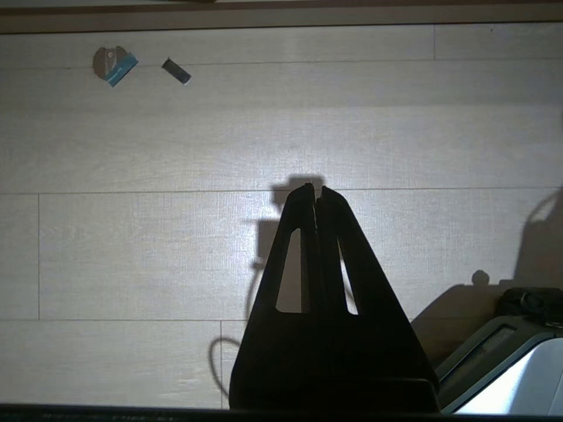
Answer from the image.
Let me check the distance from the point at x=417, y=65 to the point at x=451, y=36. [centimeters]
6.9

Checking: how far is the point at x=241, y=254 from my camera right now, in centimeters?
58.4

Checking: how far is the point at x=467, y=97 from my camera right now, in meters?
0.580

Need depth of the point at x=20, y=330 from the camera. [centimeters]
59.4

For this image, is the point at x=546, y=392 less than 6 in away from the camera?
no

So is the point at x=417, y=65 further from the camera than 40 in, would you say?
no

